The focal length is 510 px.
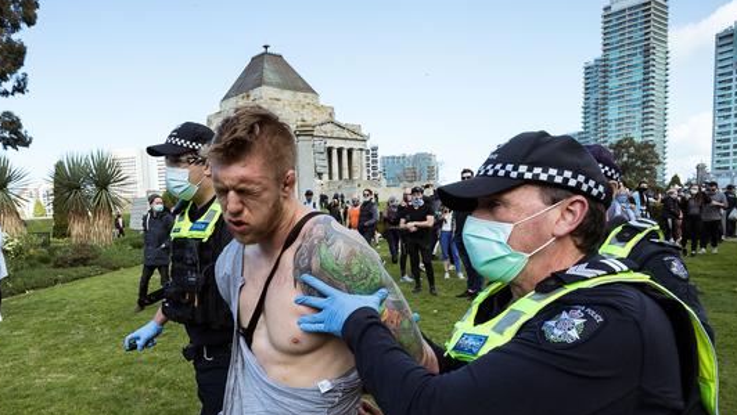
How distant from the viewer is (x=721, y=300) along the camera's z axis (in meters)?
8.46

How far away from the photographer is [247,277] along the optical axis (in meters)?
2.12

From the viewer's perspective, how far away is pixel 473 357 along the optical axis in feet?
4.80

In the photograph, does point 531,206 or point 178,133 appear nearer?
point 531,206

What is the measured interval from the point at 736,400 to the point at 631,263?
4341 millimetres

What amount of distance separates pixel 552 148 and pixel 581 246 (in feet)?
1.07

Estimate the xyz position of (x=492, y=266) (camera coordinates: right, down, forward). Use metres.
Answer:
(0.41, 0.19, 1.67)

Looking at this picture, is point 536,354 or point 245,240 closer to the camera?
point 536,354

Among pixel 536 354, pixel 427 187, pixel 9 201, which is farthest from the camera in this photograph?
pixel 9 201

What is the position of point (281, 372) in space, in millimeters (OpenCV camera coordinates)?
(-307, 589, 1825)

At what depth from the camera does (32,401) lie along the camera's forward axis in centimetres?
553

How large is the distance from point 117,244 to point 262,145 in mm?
23354

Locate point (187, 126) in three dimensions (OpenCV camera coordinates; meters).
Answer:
(-1.19, -0.53, 3.43)

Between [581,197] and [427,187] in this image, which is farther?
[427,187]

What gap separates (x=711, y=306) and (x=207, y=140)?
8.29 m

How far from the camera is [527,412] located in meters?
1.14

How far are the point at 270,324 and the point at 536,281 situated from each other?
951 millimetres

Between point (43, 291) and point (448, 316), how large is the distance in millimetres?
10701

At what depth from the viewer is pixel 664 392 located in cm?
118

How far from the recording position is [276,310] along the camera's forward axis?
187 cm

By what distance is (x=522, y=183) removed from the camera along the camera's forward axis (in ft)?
4.97

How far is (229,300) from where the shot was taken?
2270 millimetres

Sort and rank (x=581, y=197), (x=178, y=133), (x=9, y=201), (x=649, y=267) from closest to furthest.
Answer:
(x=581, y=197), (x=649, y=267), (x=178, y=133), (x=9, y=201)
